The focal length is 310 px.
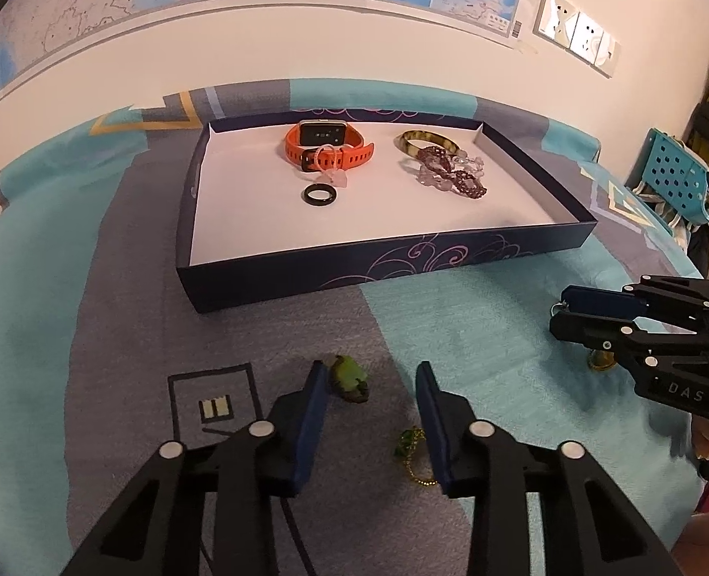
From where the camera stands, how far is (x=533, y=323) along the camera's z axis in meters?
0.160

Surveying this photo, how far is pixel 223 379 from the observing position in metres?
0.120

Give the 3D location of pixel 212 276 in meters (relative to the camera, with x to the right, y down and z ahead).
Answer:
(-0.061, -0.005, 0.124)

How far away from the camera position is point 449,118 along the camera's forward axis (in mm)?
291

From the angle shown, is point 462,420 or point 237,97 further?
point 237,97

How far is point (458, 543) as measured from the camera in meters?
0.085

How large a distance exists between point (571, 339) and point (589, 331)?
15 mm

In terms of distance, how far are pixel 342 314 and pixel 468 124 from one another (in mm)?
284

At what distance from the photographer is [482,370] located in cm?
13.8

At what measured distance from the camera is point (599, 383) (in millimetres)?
135

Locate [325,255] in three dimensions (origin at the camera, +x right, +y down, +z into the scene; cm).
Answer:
(-1.3, -1.4, 13.7)

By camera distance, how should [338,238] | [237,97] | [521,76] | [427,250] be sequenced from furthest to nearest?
[521,76], [237,97], [338,238], [427,250]

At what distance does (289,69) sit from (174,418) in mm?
348

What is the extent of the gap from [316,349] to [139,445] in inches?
3.66

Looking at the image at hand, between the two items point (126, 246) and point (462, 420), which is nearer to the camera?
point (462, 420)

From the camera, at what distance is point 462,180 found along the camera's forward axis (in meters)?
0.240

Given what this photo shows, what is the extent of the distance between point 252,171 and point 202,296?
0.130 m

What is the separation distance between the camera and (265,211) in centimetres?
19.1

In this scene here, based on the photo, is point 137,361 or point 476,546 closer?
point 476,546

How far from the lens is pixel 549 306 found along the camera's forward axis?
17.0cm

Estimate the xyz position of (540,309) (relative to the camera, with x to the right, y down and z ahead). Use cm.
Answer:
(11.6, 1.3, 16.8)

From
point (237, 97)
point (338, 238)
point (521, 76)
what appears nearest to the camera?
point (338, 238)

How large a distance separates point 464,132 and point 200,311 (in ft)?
1.058
